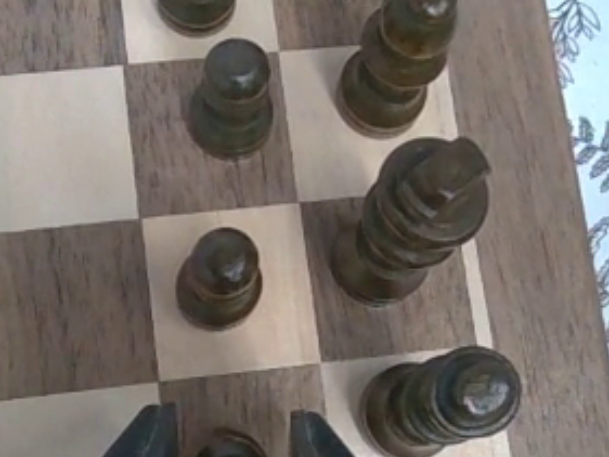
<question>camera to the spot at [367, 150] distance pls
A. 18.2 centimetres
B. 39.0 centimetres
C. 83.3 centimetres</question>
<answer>A</answer>
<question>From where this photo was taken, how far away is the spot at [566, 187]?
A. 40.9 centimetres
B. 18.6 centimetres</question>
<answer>B</answer>
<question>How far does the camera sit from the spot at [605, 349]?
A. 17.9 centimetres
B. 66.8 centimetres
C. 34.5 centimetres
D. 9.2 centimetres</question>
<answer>A</answer>
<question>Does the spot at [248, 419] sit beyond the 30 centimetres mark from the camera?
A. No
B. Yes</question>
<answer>A</answer>
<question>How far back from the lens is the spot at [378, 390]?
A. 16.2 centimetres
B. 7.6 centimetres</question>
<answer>A</answer>
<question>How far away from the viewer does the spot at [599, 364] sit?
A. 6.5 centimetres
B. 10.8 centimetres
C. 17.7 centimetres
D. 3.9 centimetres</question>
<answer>C</answer>
